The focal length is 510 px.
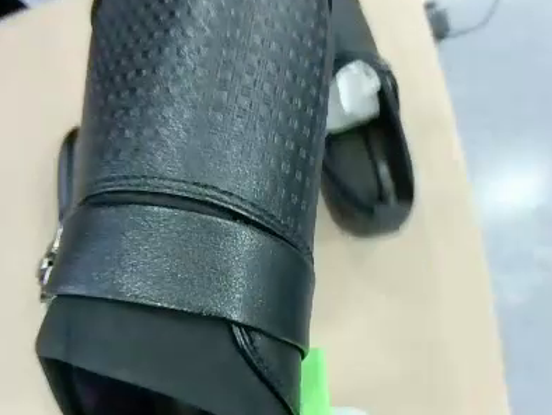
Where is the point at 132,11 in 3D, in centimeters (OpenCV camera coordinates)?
(-3.5, -4.8, 11.6)

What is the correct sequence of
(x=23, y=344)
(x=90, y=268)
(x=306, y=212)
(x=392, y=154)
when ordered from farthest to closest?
(x=23, y=344), (x=392, y=154), (x=306, y=212), (x=90, y=268)

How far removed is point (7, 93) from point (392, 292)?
0.40 metres

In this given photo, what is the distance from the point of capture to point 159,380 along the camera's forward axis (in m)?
0.09

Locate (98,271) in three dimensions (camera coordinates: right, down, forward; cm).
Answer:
(-3.6, 1.2, 9.7)

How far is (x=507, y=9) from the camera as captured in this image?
1.32 m

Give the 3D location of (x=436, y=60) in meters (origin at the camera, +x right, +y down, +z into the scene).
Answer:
(0.143, -0.133, 0.429)

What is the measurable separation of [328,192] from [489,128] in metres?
1.13

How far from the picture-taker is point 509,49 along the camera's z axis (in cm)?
132.5

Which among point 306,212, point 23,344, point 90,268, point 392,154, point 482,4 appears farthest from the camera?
point 482,4

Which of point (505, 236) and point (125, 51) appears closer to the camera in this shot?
point (125, 51)

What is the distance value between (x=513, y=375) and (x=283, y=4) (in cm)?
149.0

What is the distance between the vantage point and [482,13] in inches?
52.08

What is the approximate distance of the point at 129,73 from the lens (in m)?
0.11

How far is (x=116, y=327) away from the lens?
0.307 ft

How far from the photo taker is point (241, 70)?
0.364 ft

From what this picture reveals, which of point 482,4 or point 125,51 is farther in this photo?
point 482,4

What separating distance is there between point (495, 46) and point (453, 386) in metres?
1.19

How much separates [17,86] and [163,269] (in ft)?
1.36

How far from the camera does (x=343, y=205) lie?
1.163 feet

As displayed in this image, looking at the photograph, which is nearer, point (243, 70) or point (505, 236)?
point (243, 70)

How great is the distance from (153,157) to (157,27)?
0.03 metres

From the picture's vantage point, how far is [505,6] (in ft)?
4.34
